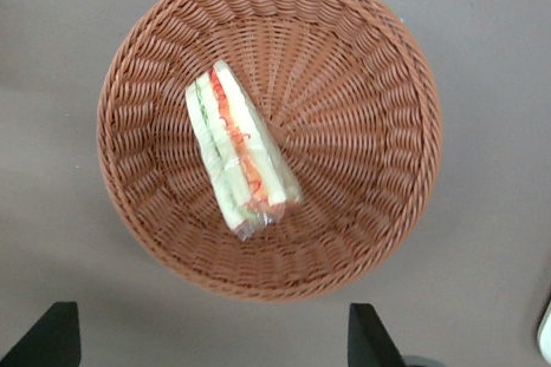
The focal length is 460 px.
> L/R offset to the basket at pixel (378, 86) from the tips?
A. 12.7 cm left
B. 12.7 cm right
B. 12.7 cm right
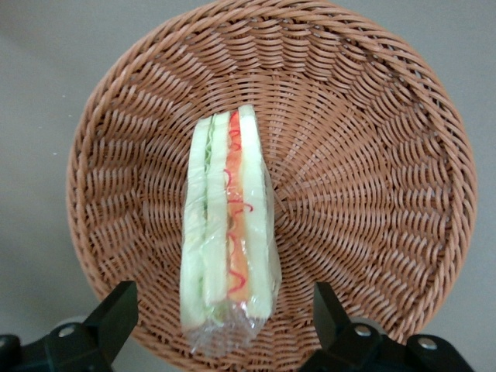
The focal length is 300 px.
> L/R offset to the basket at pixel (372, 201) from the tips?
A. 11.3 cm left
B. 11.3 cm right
B. 11.3 cm right
